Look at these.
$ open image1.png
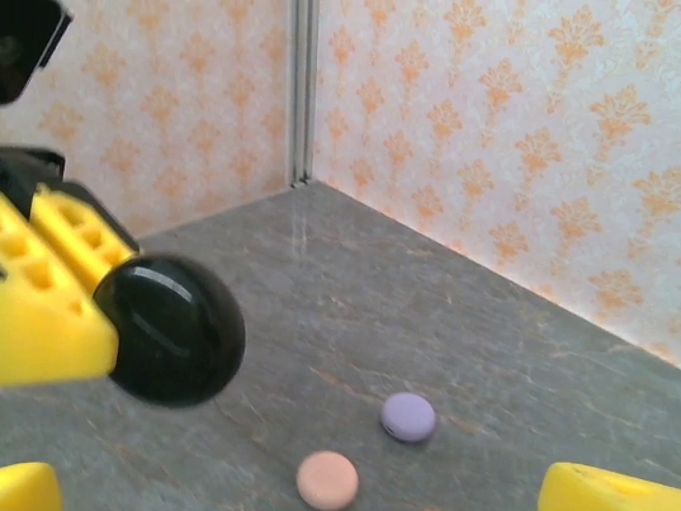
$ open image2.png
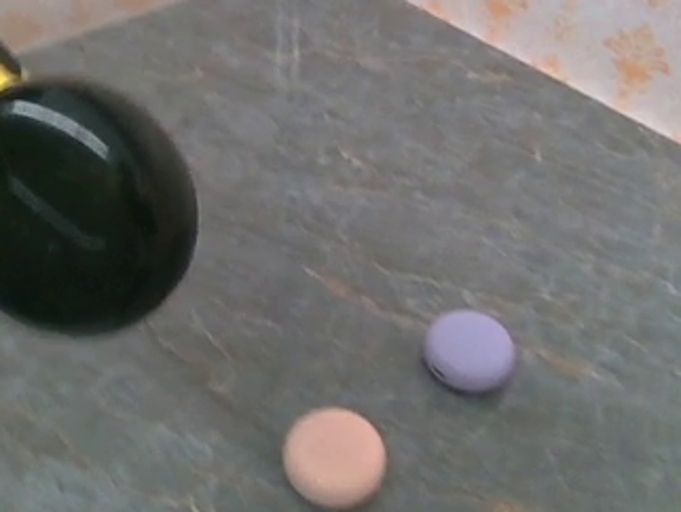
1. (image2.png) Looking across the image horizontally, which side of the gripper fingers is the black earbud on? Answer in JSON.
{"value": "left"}
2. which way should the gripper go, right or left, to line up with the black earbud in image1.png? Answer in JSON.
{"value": "left"}
